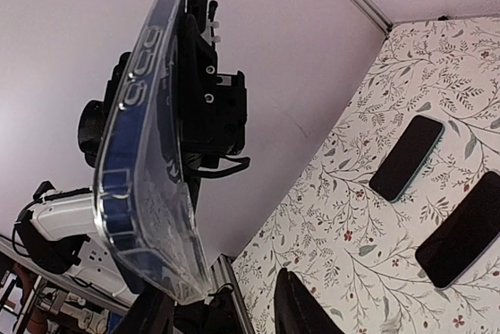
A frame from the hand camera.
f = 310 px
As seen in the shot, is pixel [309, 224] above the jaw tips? yes
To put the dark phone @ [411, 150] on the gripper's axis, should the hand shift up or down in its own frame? down
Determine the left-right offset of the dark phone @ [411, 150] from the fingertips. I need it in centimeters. right: 29.6 cm
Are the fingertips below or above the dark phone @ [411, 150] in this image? below
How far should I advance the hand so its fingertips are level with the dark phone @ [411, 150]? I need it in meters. approx. 0.293 m
